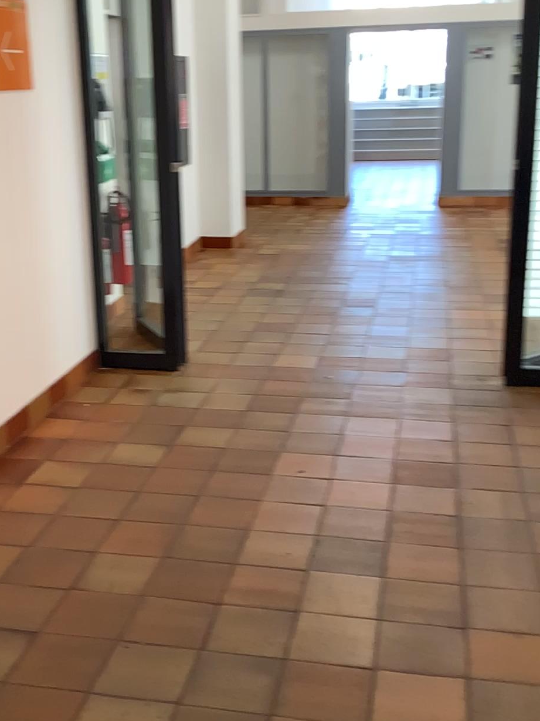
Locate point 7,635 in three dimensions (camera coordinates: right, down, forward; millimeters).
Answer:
(-789, 824, 2813)

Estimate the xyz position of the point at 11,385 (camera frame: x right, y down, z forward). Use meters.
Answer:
(-1.21, 0.12, 4.33)

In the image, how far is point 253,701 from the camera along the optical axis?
2.54 metres

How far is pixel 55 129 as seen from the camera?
15.3ft

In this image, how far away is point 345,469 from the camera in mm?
3973

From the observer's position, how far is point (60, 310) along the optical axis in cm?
483

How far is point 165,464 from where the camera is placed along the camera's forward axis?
4.04m

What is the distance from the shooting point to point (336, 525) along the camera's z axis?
3.48 meters

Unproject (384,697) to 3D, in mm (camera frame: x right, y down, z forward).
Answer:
(305, 894, 2549)

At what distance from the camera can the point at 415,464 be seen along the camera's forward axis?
4002 mm

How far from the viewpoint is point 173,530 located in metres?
3.46

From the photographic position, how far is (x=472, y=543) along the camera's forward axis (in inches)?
132
